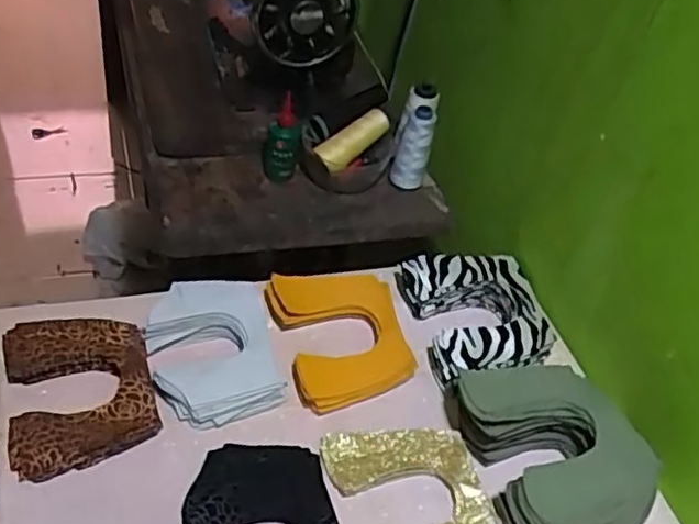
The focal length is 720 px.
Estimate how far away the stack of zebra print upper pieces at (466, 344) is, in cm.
78.6
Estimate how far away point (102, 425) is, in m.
0.67
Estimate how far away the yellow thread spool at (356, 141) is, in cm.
94.3
